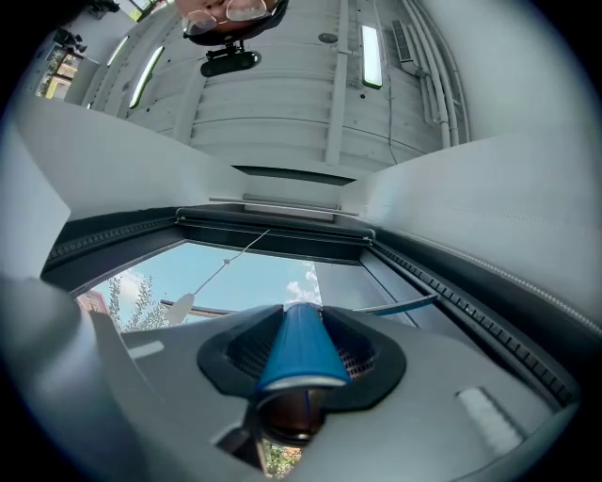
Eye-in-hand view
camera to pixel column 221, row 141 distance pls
1.236 meters, roughly.
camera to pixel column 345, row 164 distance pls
1.319 meters, roughly.
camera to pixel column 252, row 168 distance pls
1.164 meters, roughly.
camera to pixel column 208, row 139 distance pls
1.221 meters, roughly.
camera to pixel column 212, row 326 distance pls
0.061 meters, roughly.
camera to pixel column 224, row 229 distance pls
0.389 meters, roughly.
